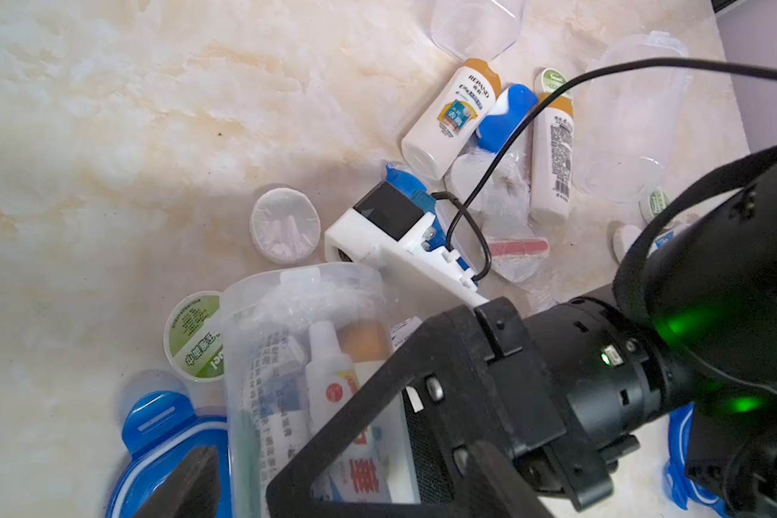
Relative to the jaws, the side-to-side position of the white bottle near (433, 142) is 72 mm to the right.
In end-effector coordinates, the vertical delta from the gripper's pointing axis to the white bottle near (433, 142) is 18 mm up.
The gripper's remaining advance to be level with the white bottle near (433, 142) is 236 mm.
